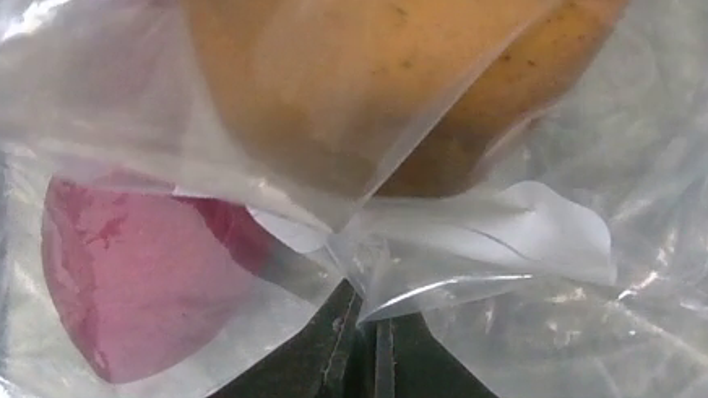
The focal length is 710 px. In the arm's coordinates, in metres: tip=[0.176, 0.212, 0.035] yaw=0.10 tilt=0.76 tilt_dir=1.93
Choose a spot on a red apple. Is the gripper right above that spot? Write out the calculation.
Red apple: at (156, 257)
Spot straight below the gripper: (405, 264)
Gap right in the image ≈ -0.044 m
Gap up in the image ≈ 0.008 m
Image right, in the arm's axes = (cos(yaw), sin(yaw)) = (cos(0.10), sin(0.10)) = (0.995, 0.100)
Image up, in the arm's axes = (-sin(yaw), cos(yaw)) = (-0.100, 0.995)
Move = gap right × image right + gap up × image up = -0.044 × (0.995, 0.100) + 0.008 × (-0.100, 0.995) = (-0.045, 0.004) m
Goal = tip + move = (0.176, 0.212) + (-0.045, 0.004) = (0.131, 0.216) m
Distance to move = √((-0.045)² + 0.004²) = 0.045 m
Lined up (within 0.02 m)? 0.045 ≥ 0.02, so no
